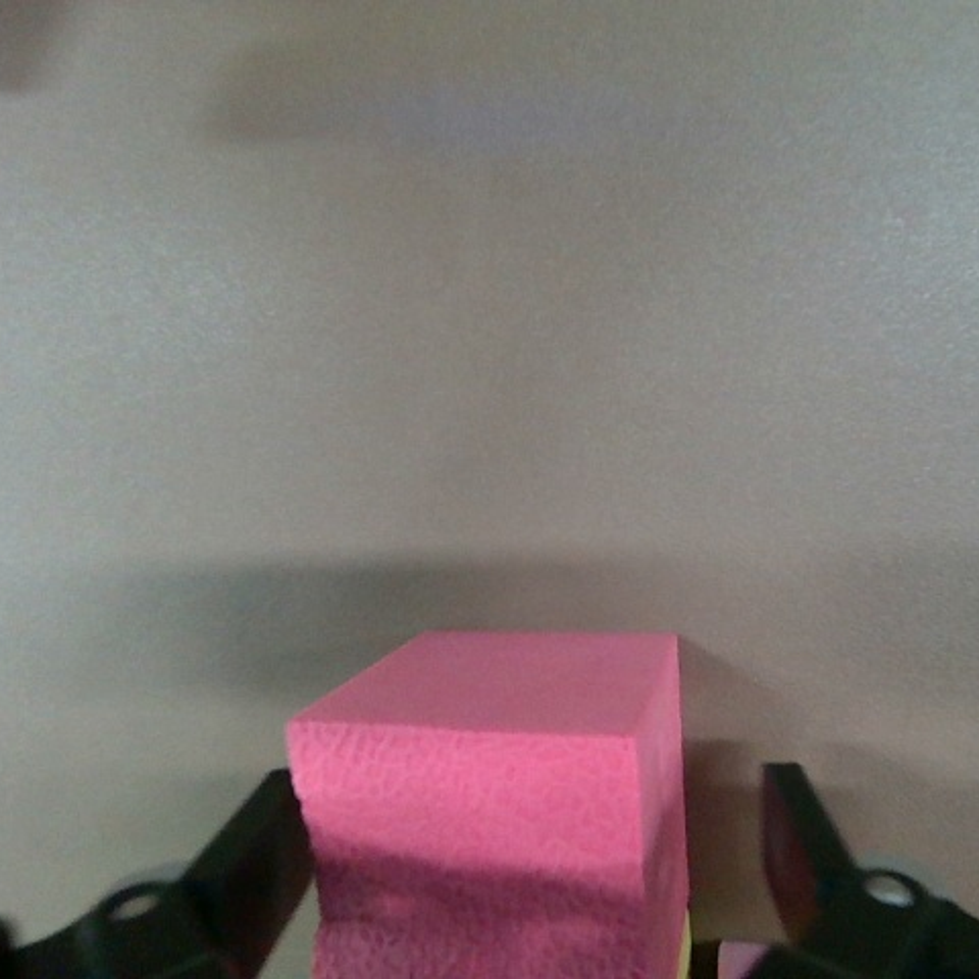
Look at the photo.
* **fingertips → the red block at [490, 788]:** 4.8 cm
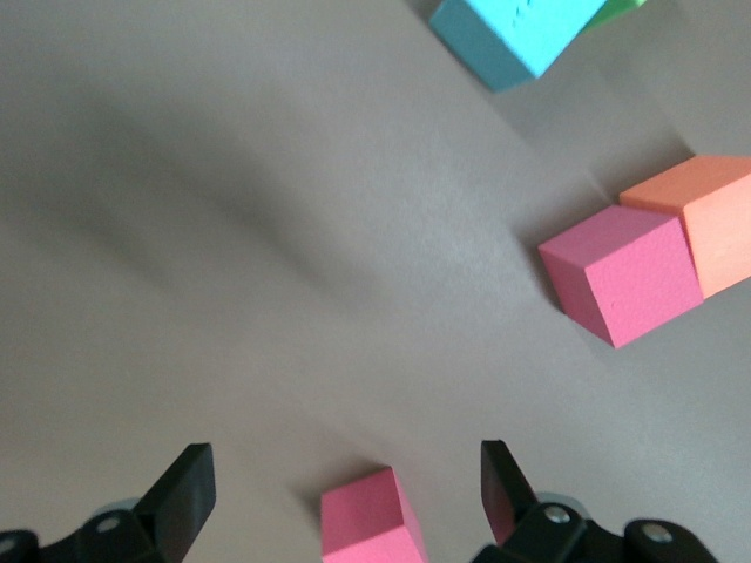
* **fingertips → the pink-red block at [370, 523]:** 17.1 cm
